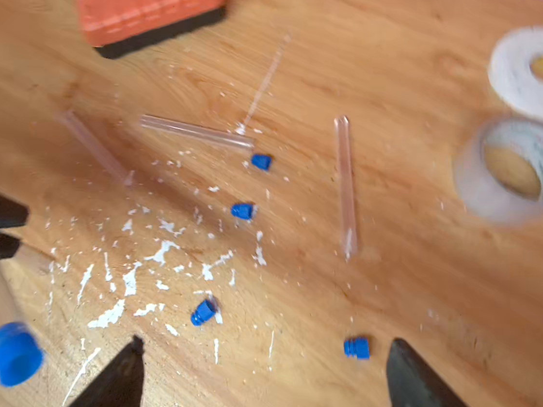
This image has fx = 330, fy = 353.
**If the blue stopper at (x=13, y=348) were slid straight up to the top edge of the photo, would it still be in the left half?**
yes

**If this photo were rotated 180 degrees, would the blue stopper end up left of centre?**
no

